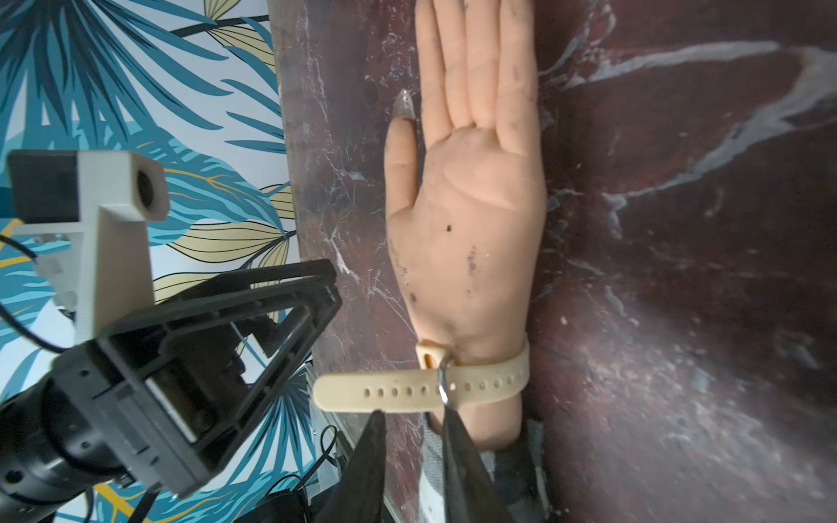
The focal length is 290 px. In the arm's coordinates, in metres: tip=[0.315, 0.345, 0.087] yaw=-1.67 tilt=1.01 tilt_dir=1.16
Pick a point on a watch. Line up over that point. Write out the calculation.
Watch: at (479, 384)
Spot straight below the gripper: (497, 383)
Error right in the image ≈ -0.003 m
Error up in the image ≈ -0.001 m
Image right, in the arm's axes = (cos(yaw), sin(yaw)) = (cos(-1.67), sin(-1.67)) = (-0.099, -0.995)
Image up, in the arm's axes = (-sin(yaw), cos(yaw)) = (0.995, -0.099)
Move = error right * image right + error up * image up = -0.003 * (-0.099, -0.995) + (-0.001) * (0.995, -0.099) = (-0.001, 0.003) m
Goal = tip + move = (0.315, 0.345) + (-0.001, 0.003) = (0.314, 0.348) m
Length of the move = sqrt((-0.001)^2 + 0.003^2) = 0.003 m
Lined up before the move (within 0.02 m)? 0.003 < 0.02, so yes
